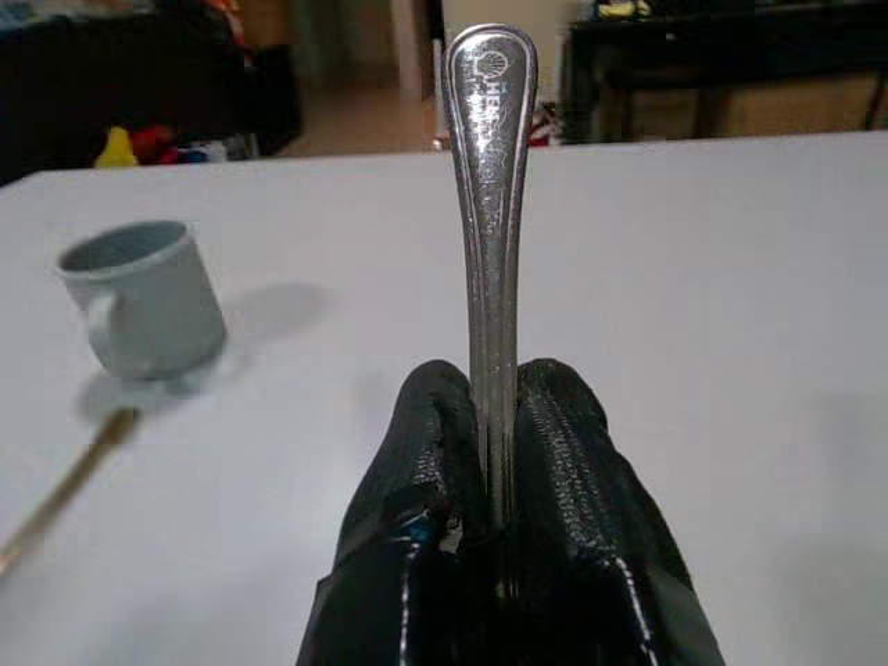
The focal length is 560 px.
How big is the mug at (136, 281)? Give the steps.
Real size ≈ 9.8 cm
Edge pixels: (116, 230), (174, 375)
Size in pixels = √((174 − 116)² + (375 − 230)²) = 156 px
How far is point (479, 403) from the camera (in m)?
0.090
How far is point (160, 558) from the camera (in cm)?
25.4
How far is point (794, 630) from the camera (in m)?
0.199
